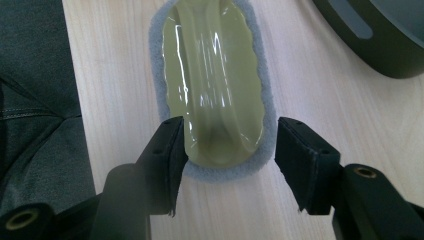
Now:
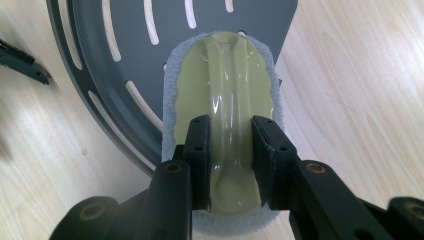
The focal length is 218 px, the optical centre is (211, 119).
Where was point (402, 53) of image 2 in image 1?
out of view
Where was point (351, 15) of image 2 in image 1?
out of view
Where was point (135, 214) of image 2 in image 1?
on the gripper
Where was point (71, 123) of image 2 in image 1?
out of view
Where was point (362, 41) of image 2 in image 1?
out of view
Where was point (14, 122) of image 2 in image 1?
out of view
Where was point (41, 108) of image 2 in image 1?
out of view
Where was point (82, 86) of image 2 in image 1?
out of view
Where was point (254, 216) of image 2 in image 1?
moved
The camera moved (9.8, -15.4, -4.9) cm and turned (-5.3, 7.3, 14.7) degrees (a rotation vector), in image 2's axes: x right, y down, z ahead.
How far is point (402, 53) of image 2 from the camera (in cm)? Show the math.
Same point in image 1: out of view, so can't triangulate
Depth ≈ 23.0 cm
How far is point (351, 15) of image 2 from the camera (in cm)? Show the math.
Same point in image 1: out of view, so can't triangulate
Depth ≈ 22.5 cm
